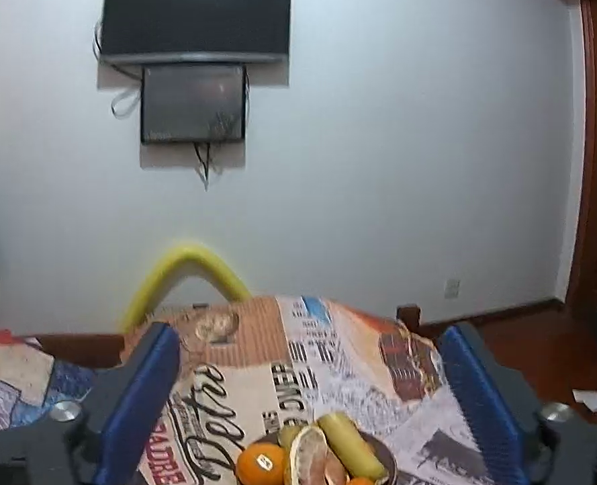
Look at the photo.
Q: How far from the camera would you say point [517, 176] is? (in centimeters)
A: 195.3 cm
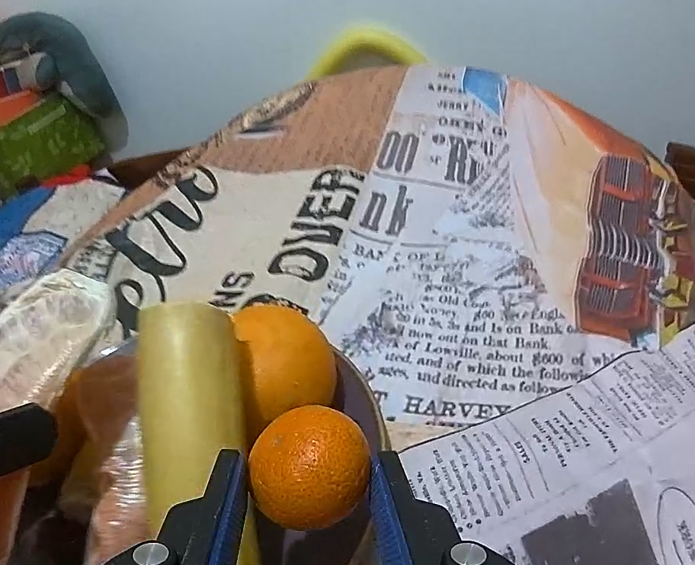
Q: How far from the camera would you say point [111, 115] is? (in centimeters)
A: 149.1 cm
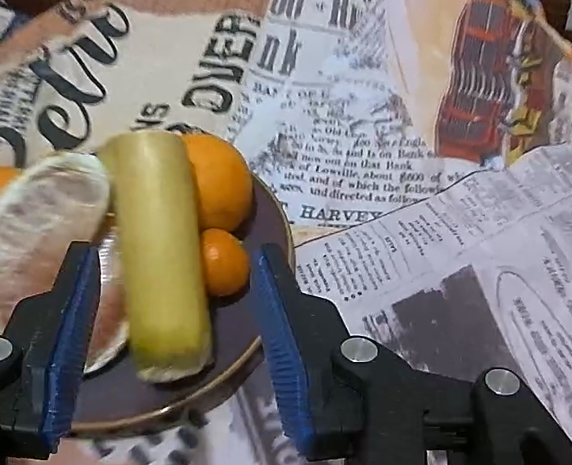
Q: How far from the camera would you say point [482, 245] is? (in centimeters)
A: 27.0 cm
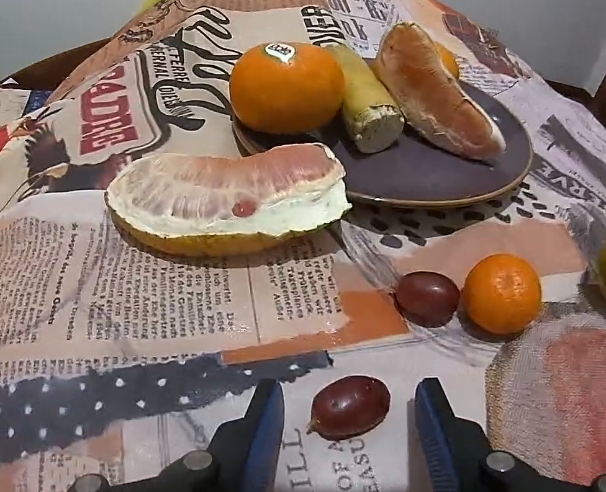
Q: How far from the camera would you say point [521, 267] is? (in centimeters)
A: 13.9 cm
